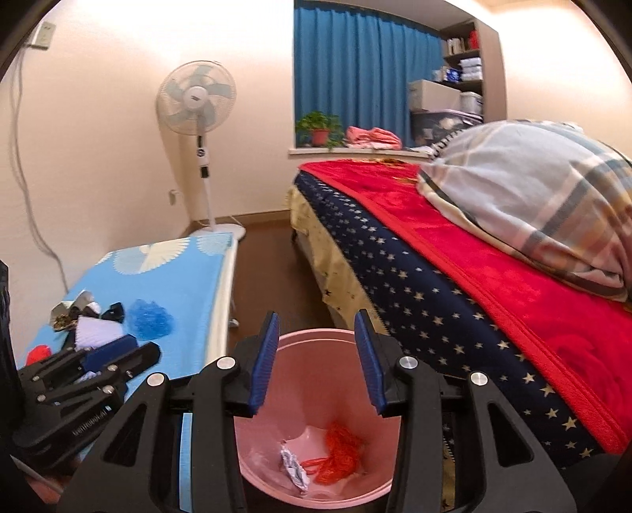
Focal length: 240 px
Distance of point (132, 353) from camera < 0.088 m? Write 1 for yes and 0 for no.
0
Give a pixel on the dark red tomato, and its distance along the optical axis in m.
No dark red tomato in this image.
From this vantage point, how far off is the wide bed at pixel (454, 276)?
~0.227 m.
Does the camera see point (390, 259) at a greater distance than point (259, 66)? Write 1 for yes and 0 for no.
0
